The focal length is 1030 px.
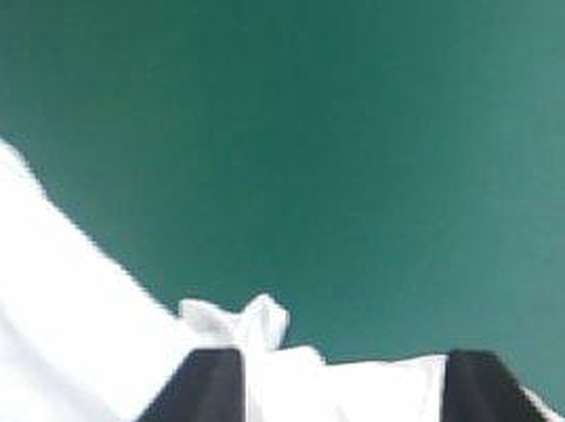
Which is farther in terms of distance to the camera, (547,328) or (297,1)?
(297,1)

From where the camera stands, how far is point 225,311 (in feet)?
1.555

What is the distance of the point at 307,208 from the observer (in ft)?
1.607

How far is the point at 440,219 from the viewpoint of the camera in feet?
1.543

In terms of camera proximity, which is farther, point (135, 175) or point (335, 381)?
point (135, 175)

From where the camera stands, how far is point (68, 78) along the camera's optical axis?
1.845 ft

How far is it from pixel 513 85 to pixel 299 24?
0.120 m

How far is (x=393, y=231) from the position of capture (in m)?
0.473

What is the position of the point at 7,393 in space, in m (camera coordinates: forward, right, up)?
(0.476, -0.122, -0.081)

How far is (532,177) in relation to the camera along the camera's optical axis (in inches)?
18.48

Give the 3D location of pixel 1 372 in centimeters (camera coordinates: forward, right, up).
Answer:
(48.2, -12.7, -7.3)

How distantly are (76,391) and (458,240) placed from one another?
0.598ft

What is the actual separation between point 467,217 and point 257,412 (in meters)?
0.130

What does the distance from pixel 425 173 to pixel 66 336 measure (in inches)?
7.15

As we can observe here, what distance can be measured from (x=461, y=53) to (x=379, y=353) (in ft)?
0.526

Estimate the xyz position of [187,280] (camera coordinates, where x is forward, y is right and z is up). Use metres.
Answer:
(0.486, -0.044, -0.032)

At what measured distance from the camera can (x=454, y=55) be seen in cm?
51.0

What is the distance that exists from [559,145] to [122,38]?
0.244 m

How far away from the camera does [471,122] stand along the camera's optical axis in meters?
0.490

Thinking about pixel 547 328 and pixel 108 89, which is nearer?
pixel 547 328

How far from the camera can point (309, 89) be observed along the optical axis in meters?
0.522
